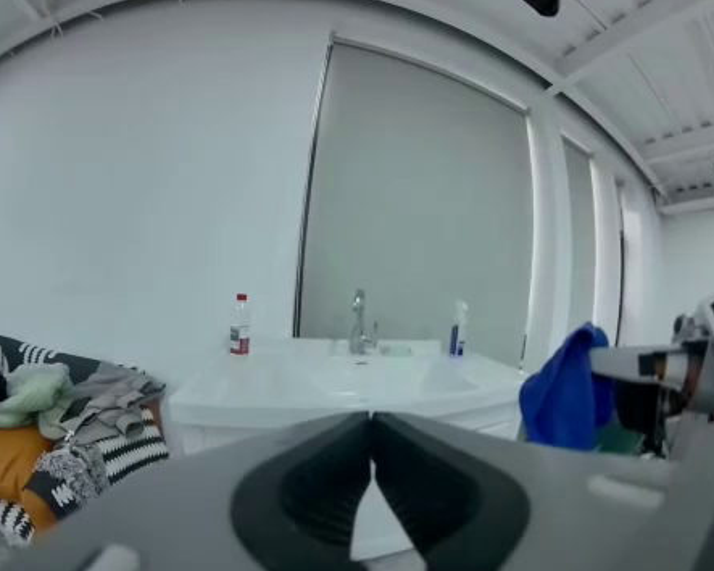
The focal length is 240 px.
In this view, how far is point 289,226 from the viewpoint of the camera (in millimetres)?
945

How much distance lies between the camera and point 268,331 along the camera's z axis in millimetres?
922

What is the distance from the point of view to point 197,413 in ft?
1.321

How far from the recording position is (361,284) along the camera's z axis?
1.176 m

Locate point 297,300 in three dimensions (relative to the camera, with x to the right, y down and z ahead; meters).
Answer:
(-0.274, 0.070, 1.100)

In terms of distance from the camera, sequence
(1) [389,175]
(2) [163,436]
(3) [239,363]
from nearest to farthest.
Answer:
(3) [239,363] < (2) [163,436] < (1) [389,175]

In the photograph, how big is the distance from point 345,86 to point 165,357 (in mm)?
1586

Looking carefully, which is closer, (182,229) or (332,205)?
(182,229)

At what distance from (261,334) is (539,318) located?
169.7cm

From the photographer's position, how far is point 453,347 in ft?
3.153

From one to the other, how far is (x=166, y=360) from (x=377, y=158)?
1344 millimetres

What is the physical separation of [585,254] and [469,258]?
136.2cm

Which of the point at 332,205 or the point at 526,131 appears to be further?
the point at 526,131

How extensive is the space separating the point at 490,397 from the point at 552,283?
1271mm

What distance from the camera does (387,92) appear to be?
1.191 meters

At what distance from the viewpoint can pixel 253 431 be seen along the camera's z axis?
0.463 metres

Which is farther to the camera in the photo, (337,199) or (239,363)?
(337,199)

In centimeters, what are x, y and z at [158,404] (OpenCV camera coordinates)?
(-82.9, 48.7, 79.3)

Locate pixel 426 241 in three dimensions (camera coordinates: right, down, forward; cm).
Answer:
(36.8, -23.8, 125.4)

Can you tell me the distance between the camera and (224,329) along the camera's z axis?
877 millimetres

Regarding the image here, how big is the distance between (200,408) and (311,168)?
3.516 feet

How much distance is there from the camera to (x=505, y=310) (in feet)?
4.642

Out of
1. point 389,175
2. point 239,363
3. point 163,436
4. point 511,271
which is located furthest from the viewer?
point 511,271
